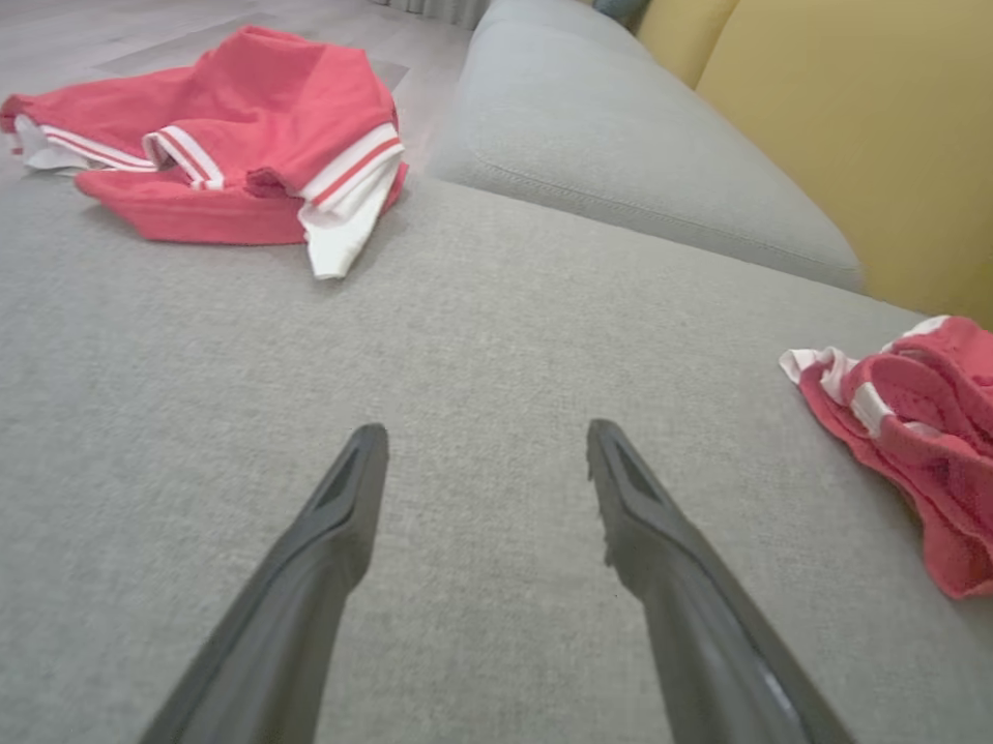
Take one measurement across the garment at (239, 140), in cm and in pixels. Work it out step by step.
Real span ≈ 21.9 cm
Edge pixels: (42, 95), (403, 178)
Span in the image = √((403 - 42)² + (178 - 95)²) = 370 px
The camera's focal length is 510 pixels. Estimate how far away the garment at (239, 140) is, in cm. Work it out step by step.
Depth = focal length × real span / span in the image = 510 × 21.9 / 370 = 30.2 cm
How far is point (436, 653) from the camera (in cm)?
14.1
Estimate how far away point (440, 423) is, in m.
0.193
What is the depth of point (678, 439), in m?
0.216
